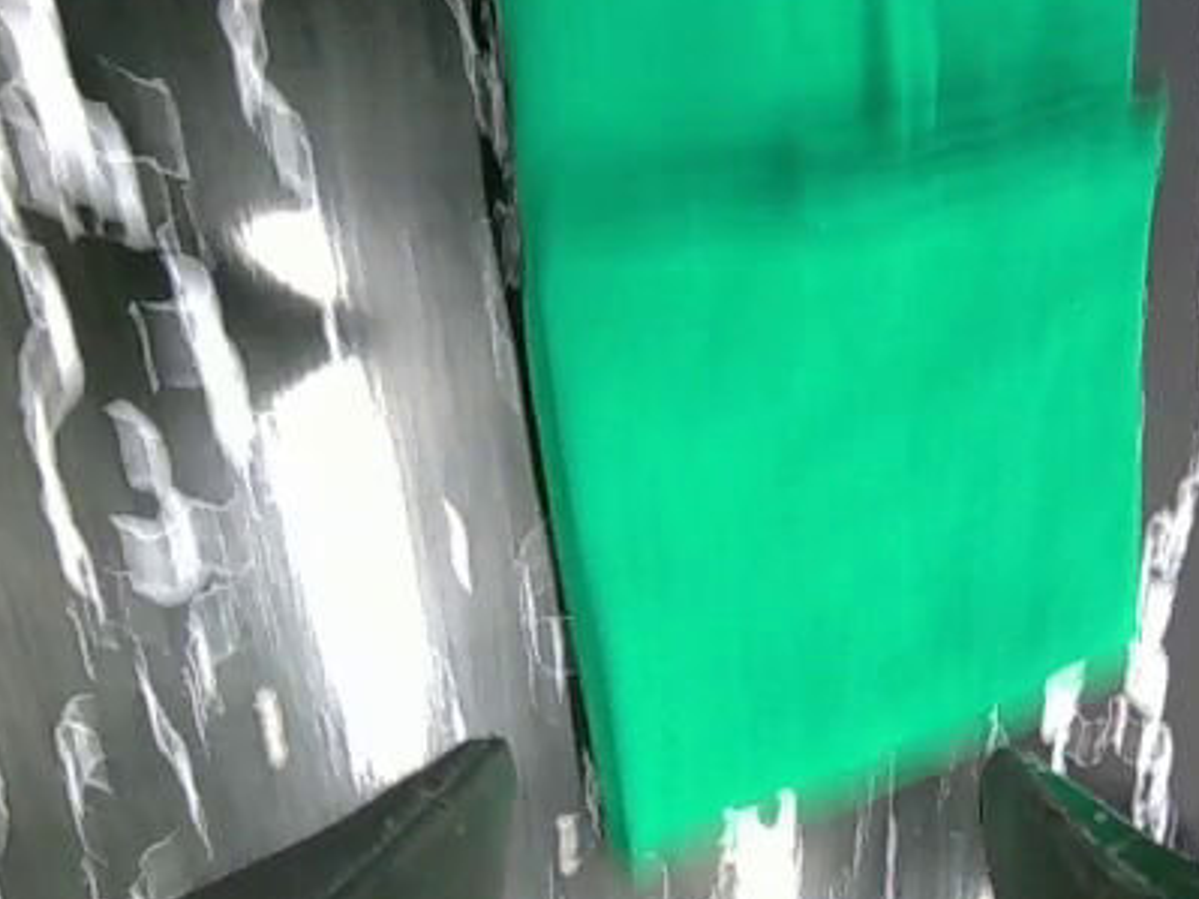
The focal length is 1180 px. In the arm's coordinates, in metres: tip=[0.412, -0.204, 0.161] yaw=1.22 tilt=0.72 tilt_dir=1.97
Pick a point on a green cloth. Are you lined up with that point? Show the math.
Green cloth: at (839, 157)
Going straight down, the gripper lands at: (399, 488)
Error right in the image ≈ 0.100 m
Error up in the image ≈ 0.070 m
Image right, in the arm's axes = (cos(yaw), sin(yaw)) = (cos(1.22), sin(1.22)) = (0.344, 0.939)
Image up, in the arm's axes = (-sin(yaw), cos(yaw)) = (-0.939, 0.344)
Move = error right × image right + error up × image up = 0.100 × (0.344, 0.939) + 0.070 × (-0.939, 0.344) = (-0.031, 0.118) m
New position = tip + move = (0.412, -0.204) + (-0.031, 0.118) = (0.381, -0.086) m
Distance to move = √((-0.031)² + 0.118²) = 0.122 m
Lined up (within 0.02 m)? 0.122 ≥ 0.02, so no
